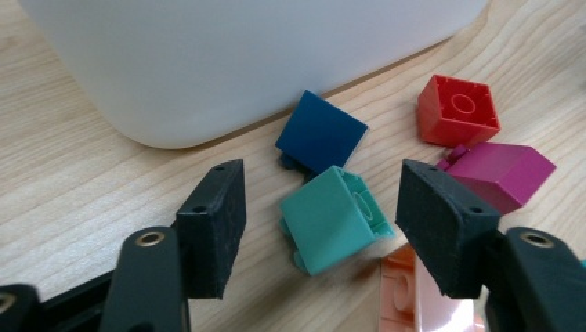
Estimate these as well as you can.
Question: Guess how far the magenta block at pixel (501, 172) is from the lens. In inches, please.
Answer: 4.9 inches

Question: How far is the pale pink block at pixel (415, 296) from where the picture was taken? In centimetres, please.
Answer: 9.5 centimetres

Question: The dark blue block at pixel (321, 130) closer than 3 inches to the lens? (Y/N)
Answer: N

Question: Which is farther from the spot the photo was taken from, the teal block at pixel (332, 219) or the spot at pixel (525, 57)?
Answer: the spot at pixel (525, 57)

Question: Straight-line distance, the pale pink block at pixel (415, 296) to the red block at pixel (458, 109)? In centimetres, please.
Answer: 10.1 centimetres

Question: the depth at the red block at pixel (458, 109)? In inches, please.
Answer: 6.0 inches

